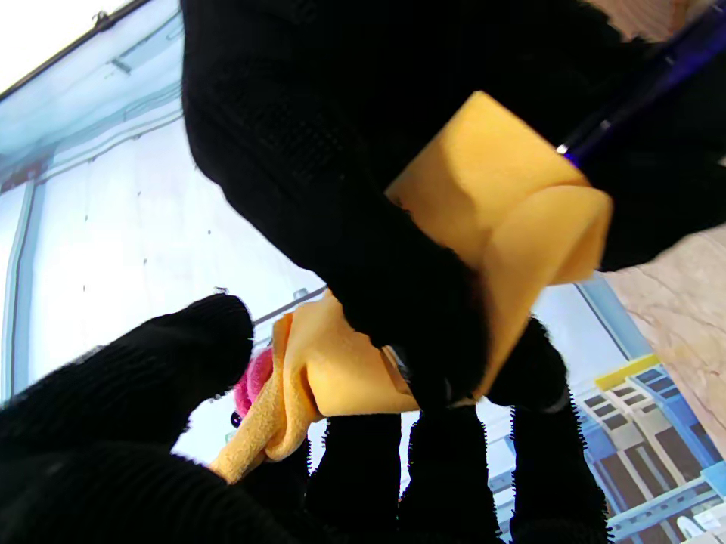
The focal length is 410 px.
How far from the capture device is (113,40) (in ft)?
3.061

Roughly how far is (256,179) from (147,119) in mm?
900

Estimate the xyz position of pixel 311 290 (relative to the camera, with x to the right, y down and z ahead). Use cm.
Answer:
(-6.5, 2.4, 52.8)

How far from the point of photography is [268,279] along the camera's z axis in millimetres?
554

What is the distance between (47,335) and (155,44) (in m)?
0.676

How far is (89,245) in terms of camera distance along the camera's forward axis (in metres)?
0.669

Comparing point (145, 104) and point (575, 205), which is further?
point (145, 104)

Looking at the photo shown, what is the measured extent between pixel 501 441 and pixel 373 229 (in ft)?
1.321

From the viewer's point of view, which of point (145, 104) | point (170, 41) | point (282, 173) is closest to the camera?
point (282, 173)

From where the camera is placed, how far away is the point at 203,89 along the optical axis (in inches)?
2.90

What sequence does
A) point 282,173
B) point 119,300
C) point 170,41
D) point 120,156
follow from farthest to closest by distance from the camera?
point 170,41, point 120,156, point 119,300, point 282,173

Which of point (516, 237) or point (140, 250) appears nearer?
point (516, 237)

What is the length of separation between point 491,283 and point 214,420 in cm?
47.9

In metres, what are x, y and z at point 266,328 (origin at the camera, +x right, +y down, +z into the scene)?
(-0.122, 0.071, 0.518)

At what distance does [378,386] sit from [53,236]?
0.825 metres

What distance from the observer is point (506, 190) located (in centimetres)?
7.7

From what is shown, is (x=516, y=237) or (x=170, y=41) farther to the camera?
(x=170, y=41)

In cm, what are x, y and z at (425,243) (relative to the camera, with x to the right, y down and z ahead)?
(1.1, -0.5, 7.3)

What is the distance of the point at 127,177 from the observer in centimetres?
74.0

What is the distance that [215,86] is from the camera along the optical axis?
73 millimetres

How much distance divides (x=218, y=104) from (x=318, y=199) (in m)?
0.024

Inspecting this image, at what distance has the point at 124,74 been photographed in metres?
0.928

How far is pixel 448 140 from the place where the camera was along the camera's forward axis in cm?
8.3
